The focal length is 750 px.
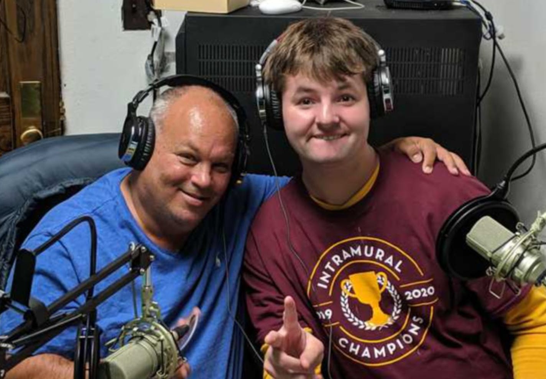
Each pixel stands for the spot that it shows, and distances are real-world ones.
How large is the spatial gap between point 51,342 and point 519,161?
2.66 feet

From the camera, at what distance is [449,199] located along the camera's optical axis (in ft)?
4.53

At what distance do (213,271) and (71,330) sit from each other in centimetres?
34

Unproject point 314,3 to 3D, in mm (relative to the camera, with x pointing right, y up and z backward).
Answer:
(99, 442, -1788)

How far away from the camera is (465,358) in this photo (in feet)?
4.60

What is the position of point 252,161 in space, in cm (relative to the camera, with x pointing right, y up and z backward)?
(-4, 6, -168)

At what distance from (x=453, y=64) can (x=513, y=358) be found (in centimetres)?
60

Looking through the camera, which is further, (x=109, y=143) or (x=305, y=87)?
(x=109, y=143)

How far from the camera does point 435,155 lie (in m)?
1.44

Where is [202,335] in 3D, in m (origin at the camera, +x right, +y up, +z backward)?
(-0.14, -0.28, -1.44)

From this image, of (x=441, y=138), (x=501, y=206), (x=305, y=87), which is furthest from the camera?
(x=441, y=138)

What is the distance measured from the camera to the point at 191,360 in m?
1.42

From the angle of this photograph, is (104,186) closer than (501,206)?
No

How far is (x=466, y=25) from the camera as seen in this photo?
155cm

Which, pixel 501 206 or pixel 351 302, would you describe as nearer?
pixel 501 206

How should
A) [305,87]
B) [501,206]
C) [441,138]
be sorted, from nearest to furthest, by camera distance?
[501,206]
[305,87]
[441,138]

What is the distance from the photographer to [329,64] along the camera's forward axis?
1342mm

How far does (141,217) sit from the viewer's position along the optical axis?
1.45 m

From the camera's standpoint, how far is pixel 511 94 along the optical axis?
1834mm

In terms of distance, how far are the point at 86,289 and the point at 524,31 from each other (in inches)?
49.7

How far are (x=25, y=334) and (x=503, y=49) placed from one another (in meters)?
1.47

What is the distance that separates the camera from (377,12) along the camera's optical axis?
1.64 meters

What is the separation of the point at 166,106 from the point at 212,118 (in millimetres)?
94
